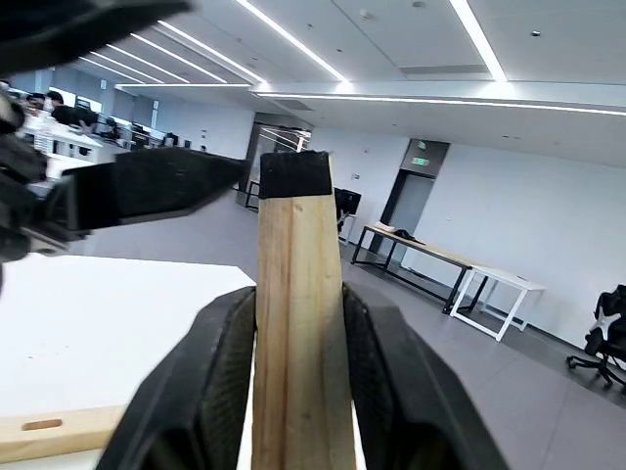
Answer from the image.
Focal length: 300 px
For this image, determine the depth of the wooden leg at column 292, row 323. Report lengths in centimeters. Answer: 8.9 cm
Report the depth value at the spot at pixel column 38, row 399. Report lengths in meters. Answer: 0.301 m
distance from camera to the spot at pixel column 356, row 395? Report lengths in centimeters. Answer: 7.8 cm
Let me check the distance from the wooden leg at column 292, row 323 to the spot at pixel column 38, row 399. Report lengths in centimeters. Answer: 36.8 cm
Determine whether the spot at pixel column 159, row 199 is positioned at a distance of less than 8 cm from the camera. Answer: no
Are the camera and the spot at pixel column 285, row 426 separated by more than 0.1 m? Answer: no
